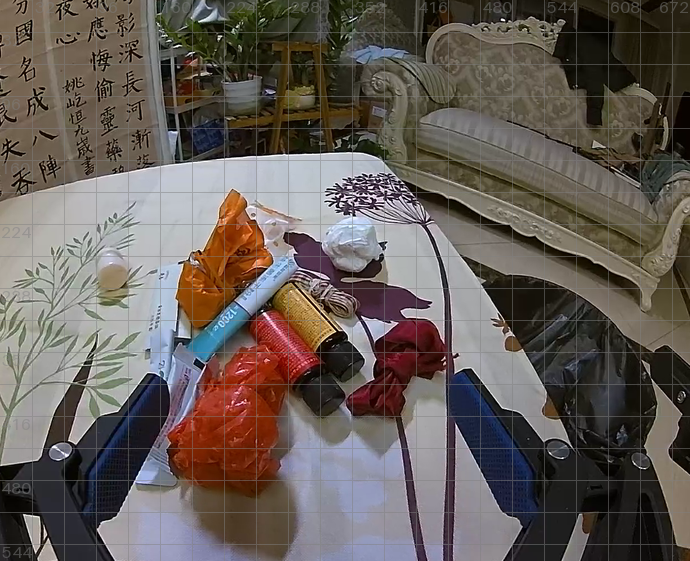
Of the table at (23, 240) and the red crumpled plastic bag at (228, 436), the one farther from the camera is the table.
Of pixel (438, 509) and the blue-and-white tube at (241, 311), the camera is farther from the blue-and-white tube at (241, 311).
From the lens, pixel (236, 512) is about 13.2cm away.
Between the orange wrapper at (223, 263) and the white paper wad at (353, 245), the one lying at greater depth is the white paper wad.
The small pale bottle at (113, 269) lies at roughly 22.7cm from the camera.
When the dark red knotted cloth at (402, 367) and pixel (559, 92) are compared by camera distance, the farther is pixel (559, 92).
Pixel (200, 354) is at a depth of 19.4cm.
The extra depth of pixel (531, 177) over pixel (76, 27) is 79.5cm.
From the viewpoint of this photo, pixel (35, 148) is 59.1cm away.
